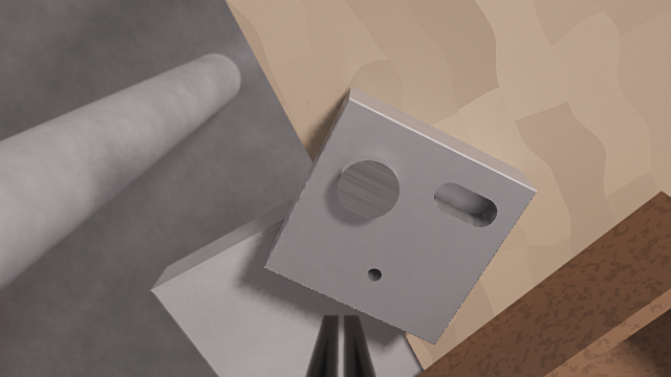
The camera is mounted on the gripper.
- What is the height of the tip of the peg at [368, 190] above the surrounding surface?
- 0.7 cm.
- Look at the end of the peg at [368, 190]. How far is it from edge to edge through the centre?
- 2.3 cm.
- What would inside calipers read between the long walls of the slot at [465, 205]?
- 1.2 cm.
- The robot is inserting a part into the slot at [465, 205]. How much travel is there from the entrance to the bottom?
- 1.3 cm.
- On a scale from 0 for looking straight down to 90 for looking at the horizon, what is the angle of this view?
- 20°.
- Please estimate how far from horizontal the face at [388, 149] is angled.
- 0°.
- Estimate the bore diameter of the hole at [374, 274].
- 0.6 cm.
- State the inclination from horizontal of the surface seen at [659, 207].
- 90°.
